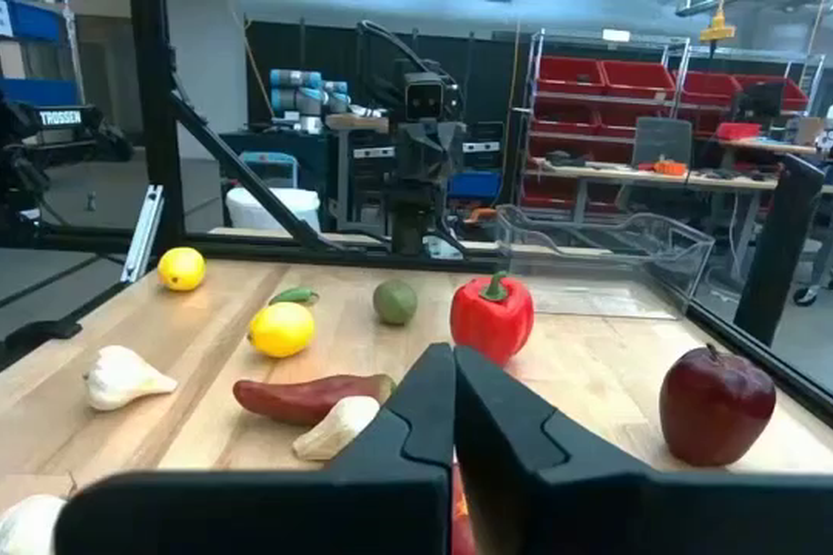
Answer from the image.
1. If this picture were projected onto a translucent screen, which side would the red apple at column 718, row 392 be on for someone watching from behind it: right or left?
Left
2. If you stood opposite the camera facing the lens, which side is the lemon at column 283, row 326 on, right or left?
Right
3. If you're looking at the red pepper at column 491, row 318 in the image and want to look at the red apple next, which way do you shift your gaze, left or right?
Right
4. If one person said the lemon is left of the red pepper at column 491, row 318 and another said the red pepper at column 491, row 318 is left of the lemon, which claim would be wrong, the first claim or the second claim?
The second claim
